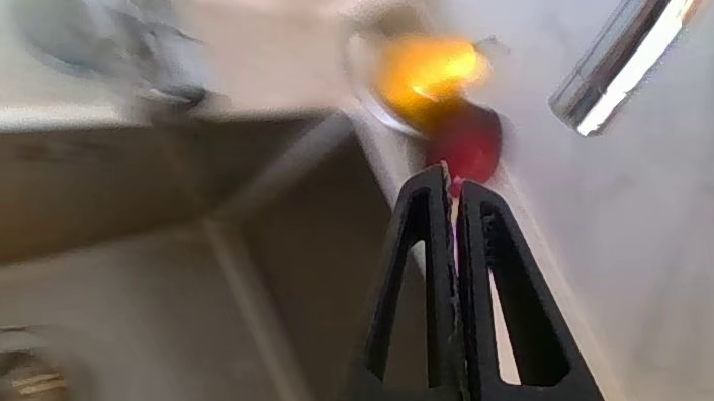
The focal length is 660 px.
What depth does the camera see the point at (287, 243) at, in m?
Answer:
0.662m or so.
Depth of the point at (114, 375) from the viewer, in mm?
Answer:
The point at (114, 375) sits about 543mm away.
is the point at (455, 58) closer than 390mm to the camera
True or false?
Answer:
false
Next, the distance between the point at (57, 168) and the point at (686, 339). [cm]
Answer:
I'd say 51.7cm.
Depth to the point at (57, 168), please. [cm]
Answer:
The depth is 41.5cm.
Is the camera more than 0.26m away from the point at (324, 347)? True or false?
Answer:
true
